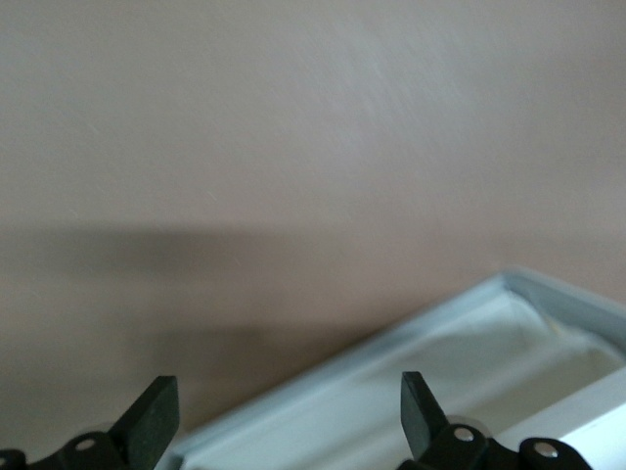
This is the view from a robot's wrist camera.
1. Which way should the end effector shift to line up with the drawer at (469,362), left or right?
Options: right | left
right
2. How far is it, along the gripper's heading, from the fingertips to the drawer at (469,362)?
Options: 18 mm | 38 mm | 82 mm
82 mm
